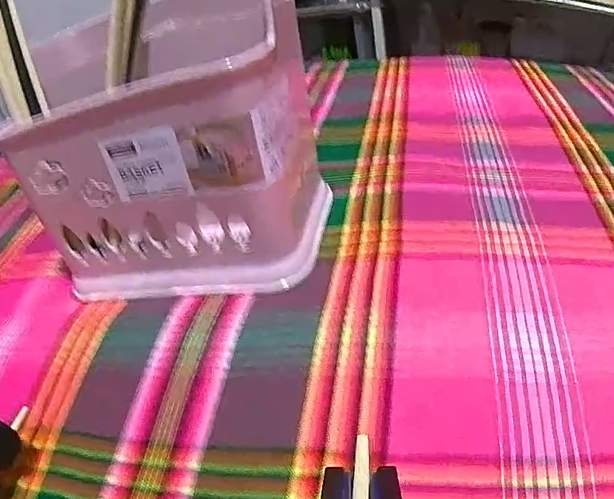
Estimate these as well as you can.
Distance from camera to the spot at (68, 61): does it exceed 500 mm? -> Nope
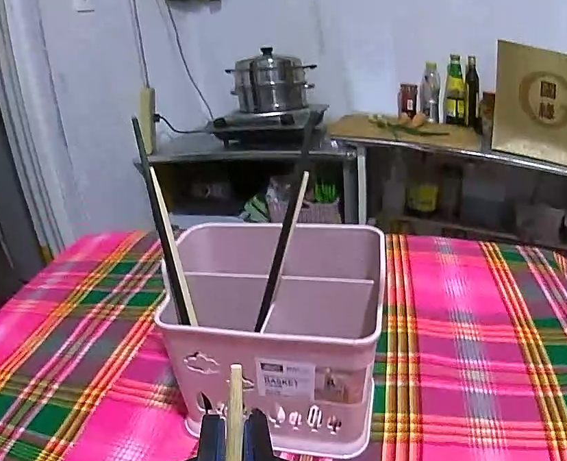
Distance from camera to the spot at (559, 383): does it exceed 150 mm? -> Yep
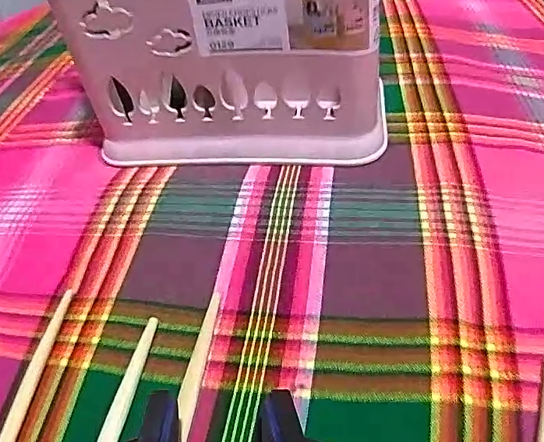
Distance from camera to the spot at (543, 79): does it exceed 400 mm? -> Nope
